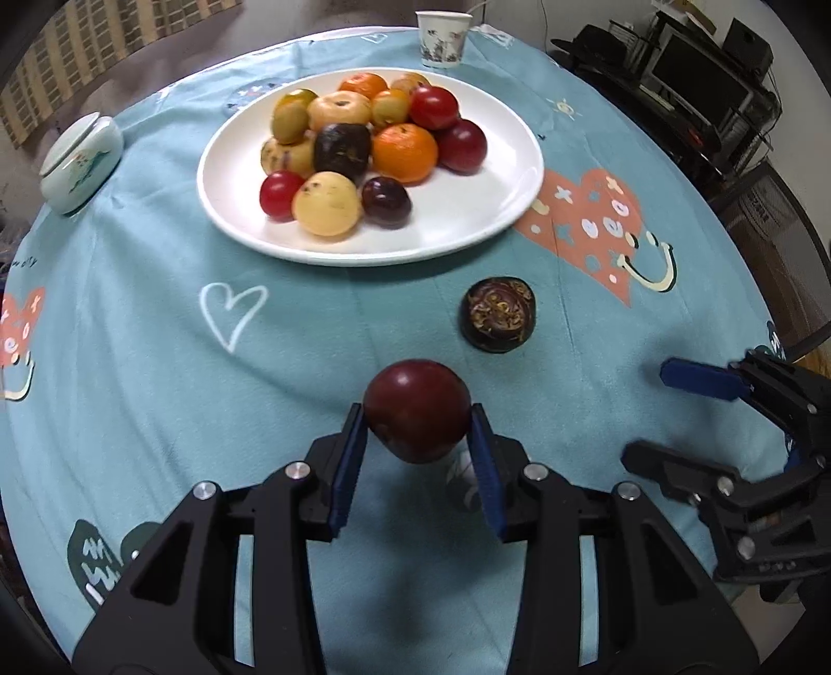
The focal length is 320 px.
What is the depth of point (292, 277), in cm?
17.4
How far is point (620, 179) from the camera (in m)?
0.239
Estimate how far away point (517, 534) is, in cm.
6.4
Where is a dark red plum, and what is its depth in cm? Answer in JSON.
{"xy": [416, 409], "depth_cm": 10.2}
